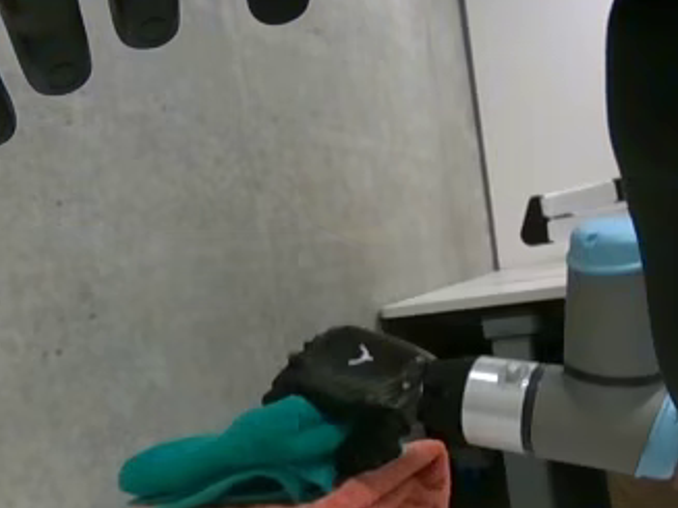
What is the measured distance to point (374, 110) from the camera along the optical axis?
6.542 ft

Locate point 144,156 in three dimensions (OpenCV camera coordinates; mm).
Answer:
(-273, -135, 1142)

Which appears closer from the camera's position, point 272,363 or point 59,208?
point 59,208

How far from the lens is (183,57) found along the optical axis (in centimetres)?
127.2

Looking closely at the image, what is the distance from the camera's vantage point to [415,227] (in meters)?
2.165

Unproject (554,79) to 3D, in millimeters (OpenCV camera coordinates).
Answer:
(701, -564, 2759)

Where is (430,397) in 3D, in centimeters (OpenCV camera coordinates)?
(6.5, 10.3, 58.4)

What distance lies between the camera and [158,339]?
1.111m

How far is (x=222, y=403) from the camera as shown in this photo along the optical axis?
1.234m

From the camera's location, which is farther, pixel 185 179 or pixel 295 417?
pixel 185 179

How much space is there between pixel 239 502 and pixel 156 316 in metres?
0.570

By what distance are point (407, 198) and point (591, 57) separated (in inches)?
38.25

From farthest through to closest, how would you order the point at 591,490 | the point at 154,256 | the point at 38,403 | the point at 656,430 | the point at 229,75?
the point at 591,490, the point at 229,75, the point at 154,256, the point at 38,403, the point at 656,430

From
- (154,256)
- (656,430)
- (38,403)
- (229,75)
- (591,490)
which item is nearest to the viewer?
(656,430)

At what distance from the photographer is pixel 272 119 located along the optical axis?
4.967 feet

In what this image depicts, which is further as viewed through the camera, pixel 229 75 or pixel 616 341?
pixel 229 75

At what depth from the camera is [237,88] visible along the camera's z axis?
1.409 metres

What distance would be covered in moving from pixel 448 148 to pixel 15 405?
187.4 centimetres

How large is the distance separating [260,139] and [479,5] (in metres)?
1.670

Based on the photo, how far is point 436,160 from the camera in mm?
2409

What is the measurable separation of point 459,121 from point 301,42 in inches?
44.50

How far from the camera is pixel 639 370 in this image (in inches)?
20.55

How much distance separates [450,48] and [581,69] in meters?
0.427
